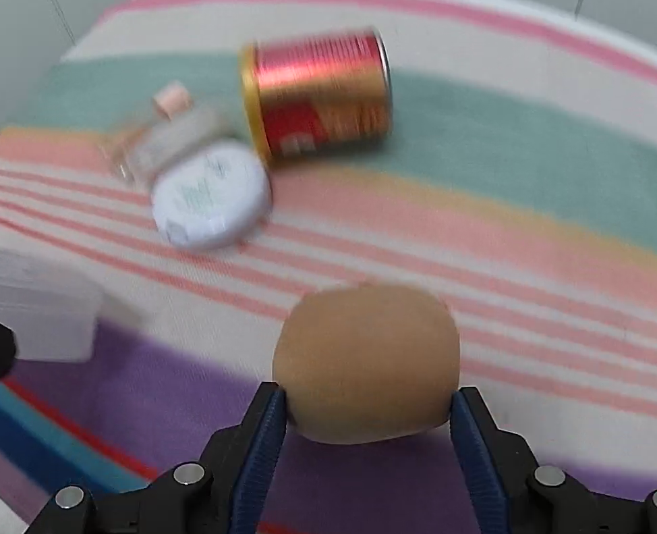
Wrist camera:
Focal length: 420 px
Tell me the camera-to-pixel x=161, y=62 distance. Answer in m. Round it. 0.27 metres
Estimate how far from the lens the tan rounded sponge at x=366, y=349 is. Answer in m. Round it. 0.12 metres
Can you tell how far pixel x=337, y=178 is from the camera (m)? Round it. 0.20 metres
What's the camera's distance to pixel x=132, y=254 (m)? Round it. 0.19 metres
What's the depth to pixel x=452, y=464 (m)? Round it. 0.13 metres
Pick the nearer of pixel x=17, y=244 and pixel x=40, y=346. pixel x=40, y=346
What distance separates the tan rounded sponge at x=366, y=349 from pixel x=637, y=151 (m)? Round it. 0.21 metres
